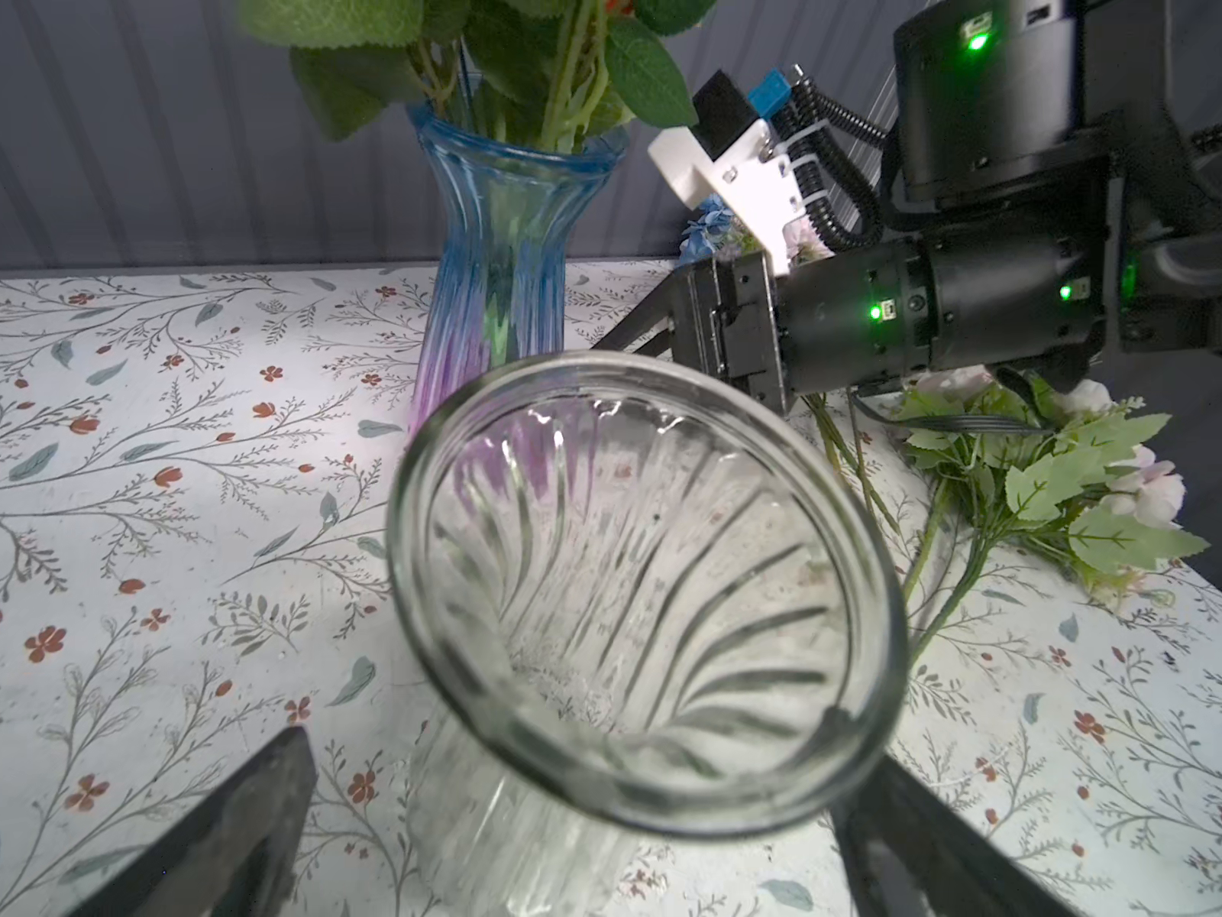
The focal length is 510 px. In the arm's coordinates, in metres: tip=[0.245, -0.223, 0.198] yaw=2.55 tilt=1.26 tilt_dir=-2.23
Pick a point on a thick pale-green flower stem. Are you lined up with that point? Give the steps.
Thick pale-green flower stem: pixel (984, 542)
Where the gripper would land if it went straight down: (482, 906)
Offset right in the picture ≈ 0.363 m
Offset up in the picture ≈ 0.203 m
Picture right, in the arm's axes = (cos(yaw), sin(yaw)) = (cos(2.55), sin(2.55)) = (-0.830, 0.558)
Picture up, in the arm's axes = (-sin(yaw), cos(yaw)) = (-0.558, -0.830)
Move = offset right × picture right + offset up × picture up = 0.363 × (-0.830, 0.558) + 0.203 × (-0.558, -0.830) = (-0.415, 0.034) m
New position = tip + move = (0.245, -0.223) + (-0.415, 0.034) = (-0.170, -0.189) m
Distance to move = √((-0.415)² + 0.034²) = 0.416 m
Lined up (within 0.02 m)? 0.416 ≥ 0.02, so no
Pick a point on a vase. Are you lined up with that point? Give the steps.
Vase: pixel (515, 196)
Where the gripper would land if it went straight down: (482, 906)
Offset right in the picture ≈ -0.021 m (measured in the arm's xy plane; from this camera angle, the point appears right of the landing spot)
Offset up in the picture ≈ 0.192 m
Picture right, in the arm's axes = (cos(yaw), sin(yaw)) = (cos(2.55), sin(2.55)) = (-0.830, 0.558)
Picture up, in the arm's axes = (-sin(yaw), cos(yaw)) = (-0.558, -0.830)
Move = offset right × picture right + offset up × picture up = -0.021 × (-0.830, 0.558) + 0.192 × (-0.558, -0.830) = (-0.090, -0.171) m
New position = tip + move = (0.245, -0.223) + (-0.090, -0.171) = (0.155, -0.394) m
Distance to move = √((-0.090)² + (-0.171)²) = 0.193 m
Lined up (within 0.02 m)? 0.193 ≥ 0.02, so no
